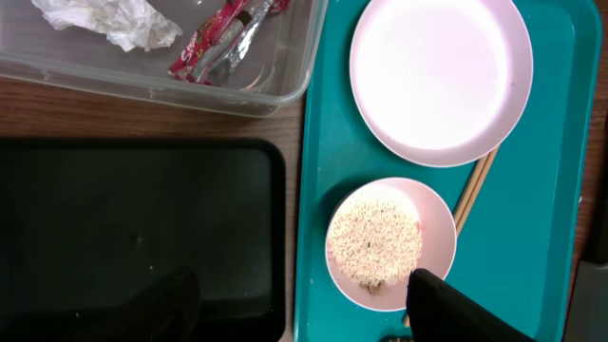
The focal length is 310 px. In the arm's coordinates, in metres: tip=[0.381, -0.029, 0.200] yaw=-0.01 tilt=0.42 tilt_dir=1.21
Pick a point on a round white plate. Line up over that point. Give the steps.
Round white plate: pixel (442, 50)
Where the gripper would land: (272, 194)
Gap right in the image ≈ 0.170 m
Gap up in the image ≈ 0.145 m
Image right, in the arm's axes = (cos(yaw), sin(yaw)) = (cos(-0.01), sin(-0.01)) = (1.000, -0.010)
Image up, in the arm's axes = (-sin(yaw), cos(yaw)) = (0.010, 1.000)
Move = gap right * image right + gap up * image up = 0.170 * (1.000, -0.010) + 0.145 * (0.010, 1.000) = (0.171, 0.143) m
Target = tip + move = (0.381, -0.029) + (0.171, 0.143) = (0.552, 0.114) m
Length of the move = sqrt(0.171^2 + 0.143^2) = 0.223 m
Lined up already (within 0.02 m)? 0.223 >= 0.02, so no
